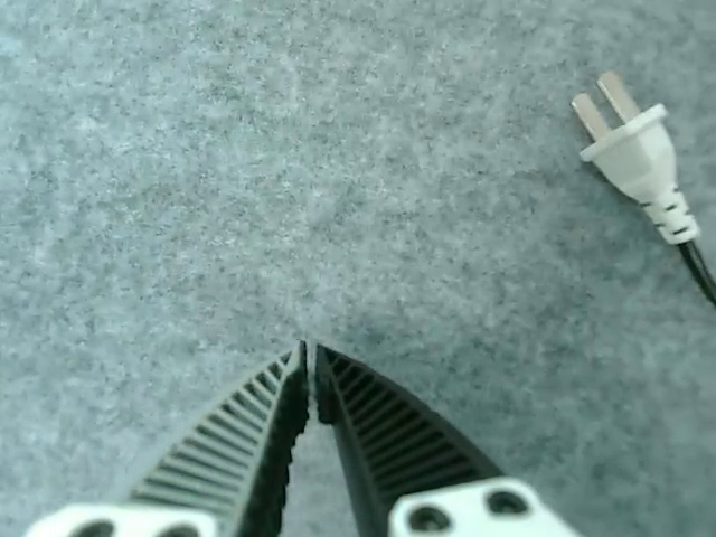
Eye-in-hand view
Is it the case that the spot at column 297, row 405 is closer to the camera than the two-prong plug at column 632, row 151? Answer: yes
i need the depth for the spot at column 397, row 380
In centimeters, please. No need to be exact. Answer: 14cm
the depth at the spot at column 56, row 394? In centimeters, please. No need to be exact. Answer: 14cm
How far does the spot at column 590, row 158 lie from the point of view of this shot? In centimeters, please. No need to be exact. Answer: 14cm
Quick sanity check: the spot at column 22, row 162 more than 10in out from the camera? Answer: no
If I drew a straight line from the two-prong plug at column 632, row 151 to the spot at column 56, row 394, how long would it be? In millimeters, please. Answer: 168mm
